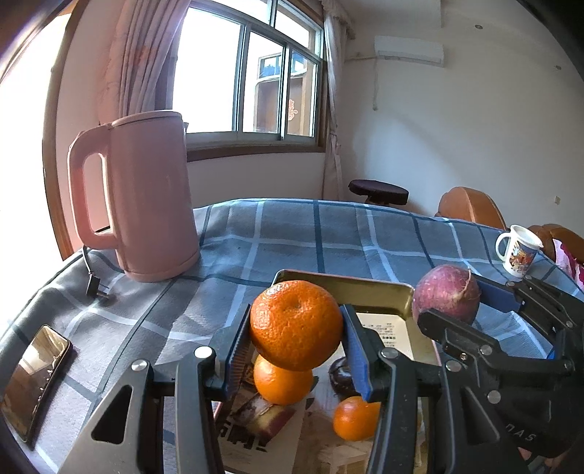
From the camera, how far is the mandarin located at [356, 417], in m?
0.109 metres, roughly.
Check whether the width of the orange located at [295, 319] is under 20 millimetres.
no
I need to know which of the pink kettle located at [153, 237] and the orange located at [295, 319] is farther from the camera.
The farther one is the pink kettle.
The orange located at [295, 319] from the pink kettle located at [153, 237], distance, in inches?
That's roughly 9.9 inches.
